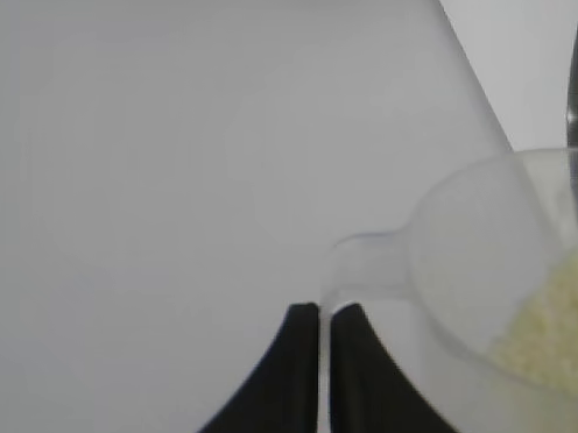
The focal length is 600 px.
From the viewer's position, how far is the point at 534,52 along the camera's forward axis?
0.47 meters

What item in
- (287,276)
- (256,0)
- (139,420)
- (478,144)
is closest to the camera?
(139,420)

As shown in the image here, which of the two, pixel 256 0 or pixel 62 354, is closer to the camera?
pixel 62 354

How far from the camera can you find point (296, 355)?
0.10 m

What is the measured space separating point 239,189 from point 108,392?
19.4 centimetres

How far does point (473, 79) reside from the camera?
24.15 inches

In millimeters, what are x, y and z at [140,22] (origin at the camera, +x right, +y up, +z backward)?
(-152, 200, -629)

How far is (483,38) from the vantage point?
565mm

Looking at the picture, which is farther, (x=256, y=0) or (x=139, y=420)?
(x=256, y=0)

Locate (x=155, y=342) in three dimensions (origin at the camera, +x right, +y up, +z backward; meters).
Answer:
(-0.103, -0.098, -0.478)

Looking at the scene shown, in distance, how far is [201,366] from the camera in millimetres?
476

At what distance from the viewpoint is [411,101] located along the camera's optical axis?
594mm

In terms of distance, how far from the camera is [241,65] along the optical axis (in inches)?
23.95

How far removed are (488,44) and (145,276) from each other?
37.4cm

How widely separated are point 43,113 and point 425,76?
369mm

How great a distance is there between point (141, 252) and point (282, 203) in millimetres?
125

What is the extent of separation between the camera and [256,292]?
500 millimetres

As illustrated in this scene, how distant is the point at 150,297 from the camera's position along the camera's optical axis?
1.606 feet

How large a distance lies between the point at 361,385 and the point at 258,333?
40.7cm

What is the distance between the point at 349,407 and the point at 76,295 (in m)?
0.43

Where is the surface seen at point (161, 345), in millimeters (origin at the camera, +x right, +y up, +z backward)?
(-99, -100, -478)

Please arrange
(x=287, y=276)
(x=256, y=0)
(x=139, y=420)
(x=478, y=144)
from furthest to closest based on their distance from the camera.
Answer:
(x=256, y=0) > (x=478, y=144) > (x=287, y=276) > (x=139, y=420)
